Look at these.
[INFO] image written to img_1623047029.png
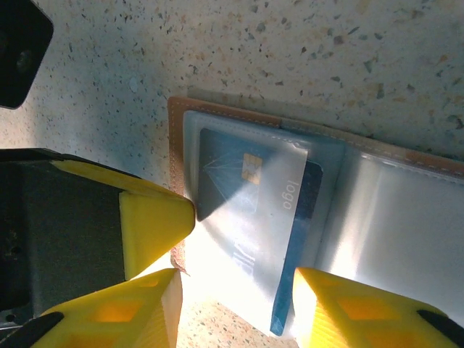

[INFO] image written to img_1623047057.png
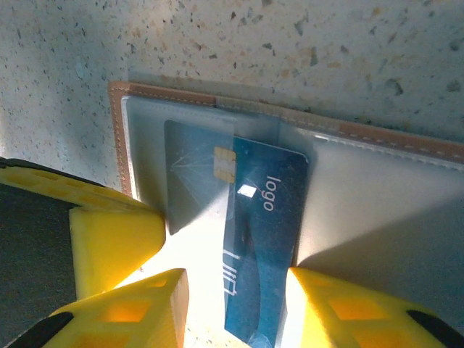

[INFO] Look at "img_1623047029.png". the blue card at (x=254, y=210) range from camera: 4.5 inches
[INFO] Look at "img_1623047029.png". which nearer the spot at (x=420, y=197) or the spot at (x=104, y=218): the spot at (x=420, y=197)
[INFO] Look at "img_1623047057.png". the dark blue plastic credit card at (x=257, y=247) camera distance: 3.8 inches
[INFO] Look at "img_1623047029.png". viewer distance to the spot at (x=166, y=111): 5.8 inches
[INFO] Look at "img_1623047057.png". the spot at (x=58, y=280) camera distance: 3.5 inches
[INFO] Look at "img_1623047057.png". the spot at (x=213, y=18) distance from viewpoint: 3.5 inches
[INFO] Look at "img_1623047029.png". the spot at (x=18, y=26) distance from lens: 4.3 inches
